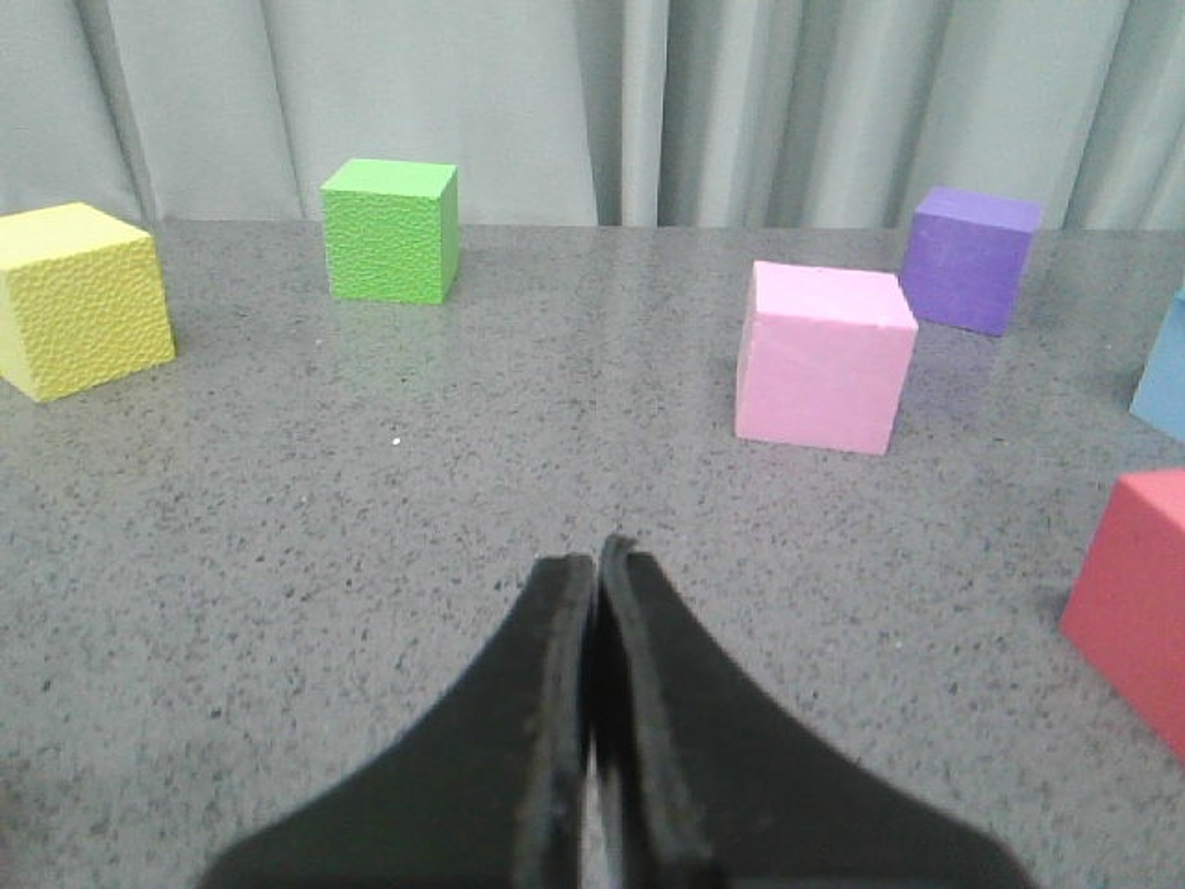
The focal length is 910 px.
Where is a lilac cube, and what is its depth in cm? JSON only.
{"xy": [969, 239], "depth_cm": 48.2}
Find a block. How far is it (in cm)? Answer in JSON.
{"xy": [828, 334], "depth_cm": 35.6}
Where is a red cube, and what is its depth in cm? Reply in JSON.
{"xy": [1124, 612], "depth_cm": 26.5}
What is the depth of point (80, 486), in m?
0.329
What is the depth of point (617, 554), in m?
0.118
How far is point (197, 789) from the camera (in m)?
0.223
